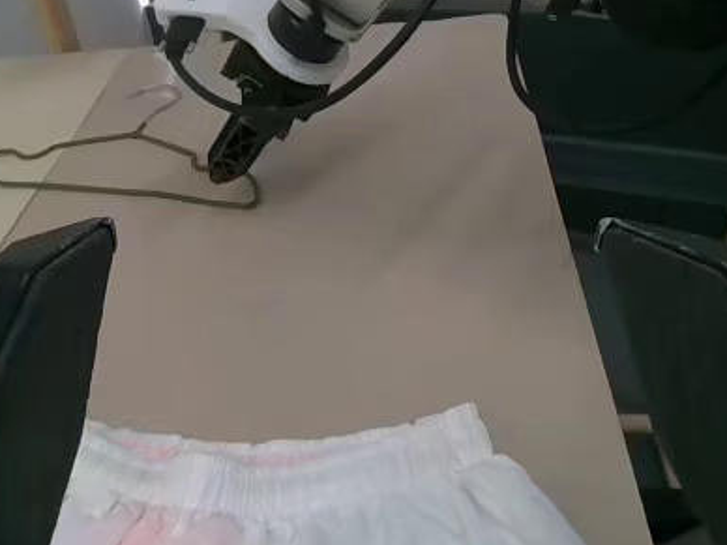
Of the two, pixel (135,115) and pixel (401,195), the farther is pixel (135,115).
Between pixel (398,317) and pixel (308,512), the greater distance from the camera belongs to pixel (398,317).
As for pixel (332,30) and pixel (261,188), the farther away is pixel (261,188).
The camera's distance to pixel (265,218) comes out to 50.3 cm.
Measured in 3D, the distance from pixel (332,30) to pixel (261,188) is 14.3 cm.
The distance separating pixel (401,195) and pixel (308,512) is roughly 24.4 cm.
